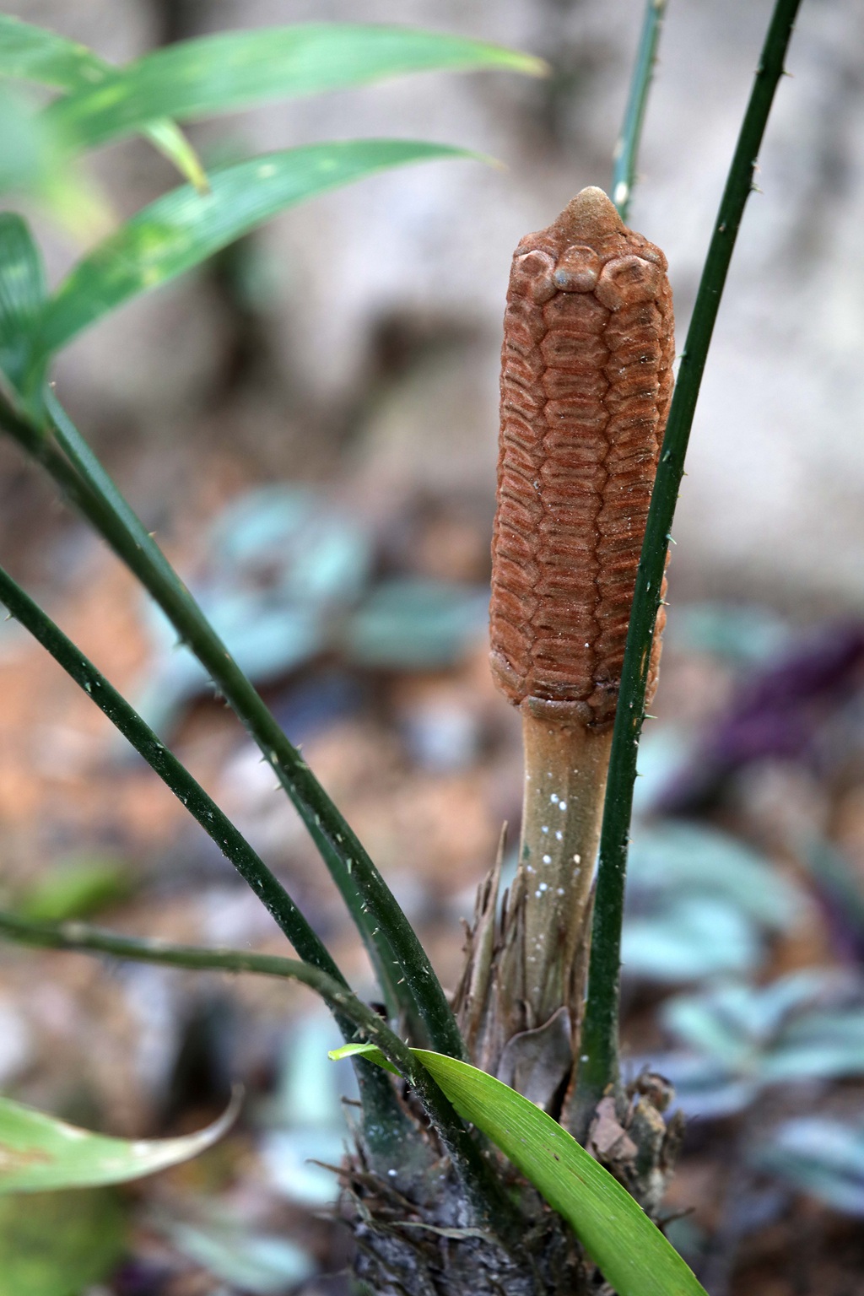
the brown cycad cone at (563, 603) overall length:
18.9 cm
the brown cycad cone at (563, 603) width across:
3.5 cm
estimated 3D distance, the brown cycad cone at (563, 603) to the green leaflet at (263, 74):
12.1 cm
